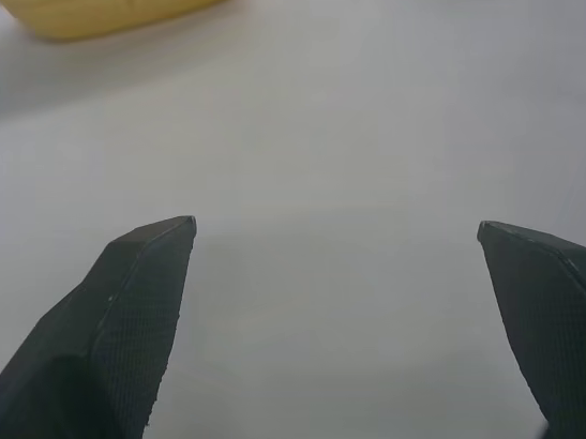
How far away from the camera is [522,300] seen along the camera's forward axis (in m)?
0.080

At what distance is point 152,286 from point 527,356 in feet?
0.228

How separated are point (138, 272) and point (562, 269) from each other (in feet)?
0.230

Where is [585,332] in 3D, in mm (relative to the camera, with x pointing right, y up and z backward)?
(45, -17, -63)

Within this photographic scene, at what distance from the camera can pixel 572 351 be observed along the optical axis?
6.6 cm

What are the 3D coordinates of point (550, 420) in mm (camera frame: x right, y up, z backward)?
(43, -33, -69)

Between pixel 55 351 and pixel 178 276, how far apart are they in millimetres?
34

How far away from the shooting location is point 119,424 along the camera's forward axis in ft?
0.213

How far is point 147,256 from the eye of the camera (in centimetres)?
7.3

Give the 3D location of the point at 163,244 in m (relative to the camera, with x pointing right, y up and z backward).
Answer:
(-0.024, -0.005, -0.080)

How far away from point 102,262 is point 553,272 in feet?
0.251

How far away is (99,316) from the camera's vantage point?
0.062m

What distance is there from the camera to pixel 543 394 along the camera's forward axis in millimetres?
71

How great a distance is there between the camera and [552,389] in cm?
6.9

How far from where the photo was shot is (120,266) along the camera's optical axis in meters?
0.070

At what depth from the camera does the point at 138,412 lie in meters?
0.070
